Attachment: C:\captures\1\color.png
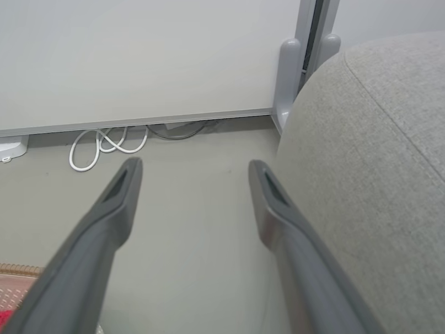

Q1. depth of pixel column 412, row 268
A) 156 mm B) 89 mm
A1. A

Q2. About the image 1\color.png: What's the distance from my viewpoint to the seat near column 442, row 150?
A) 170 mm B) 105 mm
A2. A

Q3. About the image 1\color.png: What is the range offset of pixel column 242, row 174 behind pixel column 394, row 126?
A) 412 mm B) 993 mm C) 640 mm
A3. A

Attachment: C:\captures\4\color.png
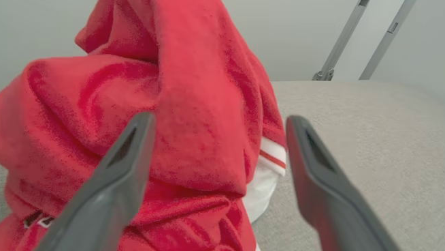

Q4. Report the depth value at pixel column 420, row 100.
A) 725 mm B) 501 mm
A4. A

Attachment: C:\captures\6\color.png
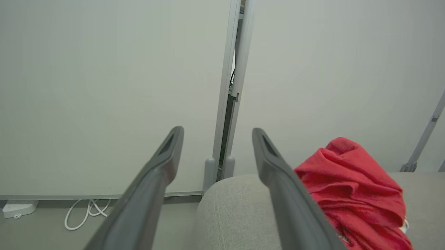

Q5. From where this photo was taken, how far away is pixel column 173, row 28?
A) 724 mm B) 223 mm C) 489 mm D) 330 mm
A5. C

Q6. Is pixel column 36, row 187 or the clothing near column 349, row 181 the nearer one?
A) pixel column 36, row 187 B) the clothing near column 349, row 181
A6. B

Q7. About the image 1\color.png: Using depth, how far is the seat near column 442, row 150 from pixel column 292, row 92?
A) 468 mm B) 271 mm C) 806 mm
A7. A

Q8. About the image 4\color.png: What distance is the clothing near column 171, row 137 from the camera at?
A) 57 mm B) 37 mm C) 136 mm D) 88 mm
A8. C

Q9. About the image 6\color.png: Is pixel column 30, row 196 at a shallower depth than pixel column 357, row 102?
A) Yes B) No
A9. A

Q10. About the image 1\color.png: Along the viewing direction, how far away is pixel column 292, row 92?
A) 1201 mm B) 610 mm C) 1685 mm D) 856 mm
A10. B

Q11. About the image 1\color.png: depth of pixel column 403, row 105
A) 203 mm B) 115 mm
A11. A

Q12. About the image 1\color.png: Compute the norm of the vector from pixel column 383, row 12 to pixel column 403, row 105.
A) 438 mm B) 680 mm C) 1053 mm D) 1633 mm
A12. A

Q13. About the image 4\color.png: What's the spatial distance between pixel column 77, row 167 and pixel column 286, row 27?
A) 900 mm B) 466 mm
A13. A

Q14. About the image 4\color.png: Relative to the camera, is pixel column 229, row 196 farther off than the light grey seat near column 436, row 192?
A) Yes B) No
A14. B

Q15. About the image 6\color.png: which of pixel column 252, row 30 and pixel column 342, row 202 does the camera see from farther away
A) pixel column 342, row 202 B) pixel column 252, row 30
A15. B

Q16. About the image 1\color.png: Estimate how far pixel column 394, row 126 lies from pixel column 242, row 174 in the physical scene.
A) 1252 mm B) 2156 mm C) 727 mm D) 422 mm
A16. D

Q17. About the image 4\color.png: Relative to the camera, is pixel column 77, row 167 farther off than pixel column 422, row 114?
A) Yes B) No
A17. B

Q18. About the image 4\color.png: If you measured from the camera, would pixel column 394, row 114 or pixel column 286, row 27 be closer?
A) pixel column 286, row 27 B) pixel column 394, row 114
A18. B

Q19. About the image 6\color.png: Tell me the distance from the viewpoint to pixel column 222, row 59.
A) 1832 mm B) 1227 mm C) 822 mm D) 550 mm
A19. D

